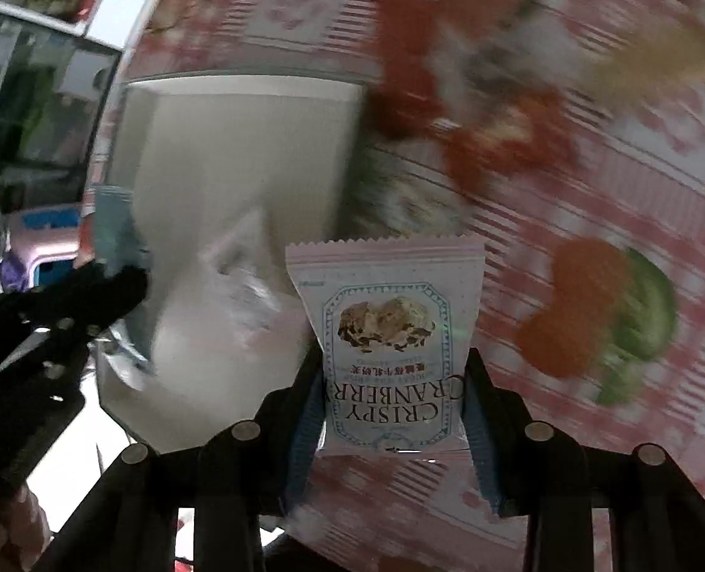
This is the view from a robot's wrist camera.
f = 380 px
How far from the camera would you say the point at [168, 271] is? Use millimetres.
Looking through the camera, the point at [168, 271] is about 239 mm away.

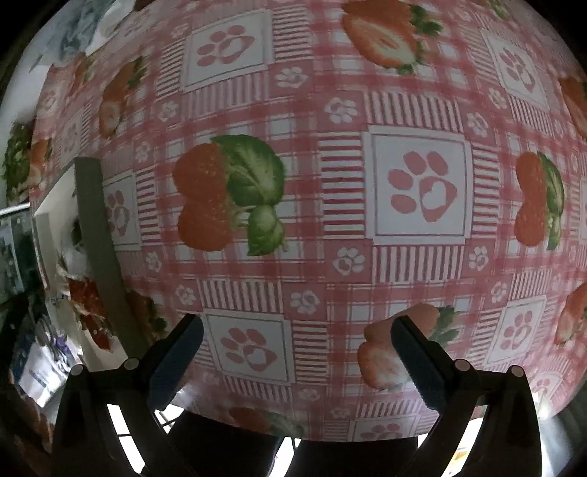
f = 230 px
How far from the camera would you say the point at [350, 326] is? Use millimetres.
Looking through the camera, the point at [350, 326] is about 150 mm away.

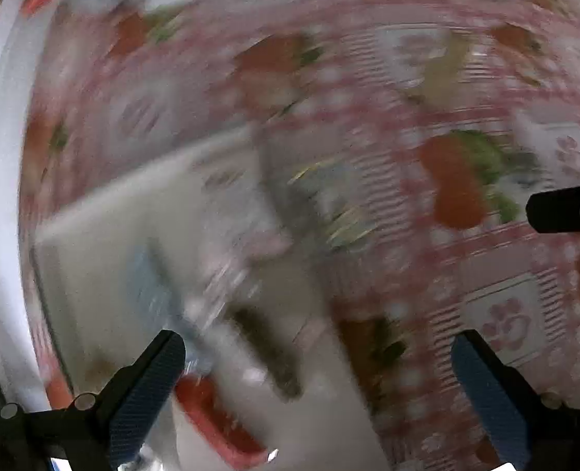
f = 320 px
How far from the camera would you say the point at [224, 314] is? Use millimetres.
Looking through the camera, the point at [224, 314] is about 199 mm away.

